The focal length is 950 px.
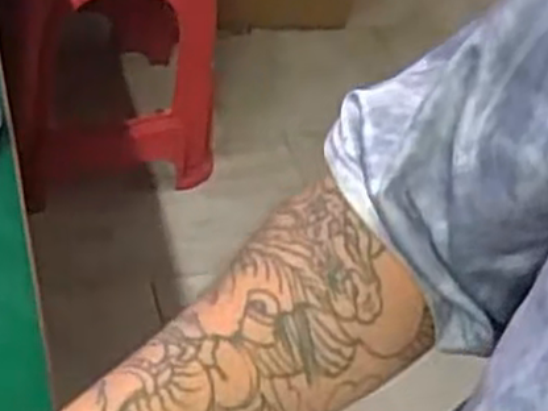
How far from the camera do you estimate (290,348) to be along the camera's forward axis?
398 mm

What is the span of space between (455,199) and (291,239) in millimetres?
75

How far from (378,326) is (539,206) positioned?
9.2 centimetres

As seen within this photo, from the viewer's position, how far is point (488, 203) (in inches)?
14.67

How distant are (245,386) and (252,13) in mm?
1404

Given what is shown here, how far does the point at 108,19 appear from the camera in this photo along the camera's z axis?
5.533ft

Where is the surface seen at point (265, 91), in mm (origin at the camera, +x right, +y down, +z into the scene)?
(-20, -197, 1676)

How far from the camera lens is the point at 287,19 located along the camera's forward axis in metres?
1.774

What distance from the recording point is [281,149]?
1670 millimetres

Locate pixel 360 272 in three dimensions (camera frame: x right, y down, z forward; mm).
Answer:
(35, 28, 416)

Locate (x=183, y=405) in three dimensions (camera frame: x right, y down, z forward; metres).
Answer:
(-0.035, 0.077, 0.365)

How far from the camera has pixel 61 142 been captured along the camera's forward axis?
1553mm

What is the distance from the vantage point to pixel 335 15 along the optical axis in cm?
182.7

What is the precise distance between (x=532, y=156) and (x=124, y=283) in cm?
110.7

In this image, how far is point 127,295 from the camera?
1.370 meters

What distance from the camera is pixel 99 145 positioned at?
1574 millimetres
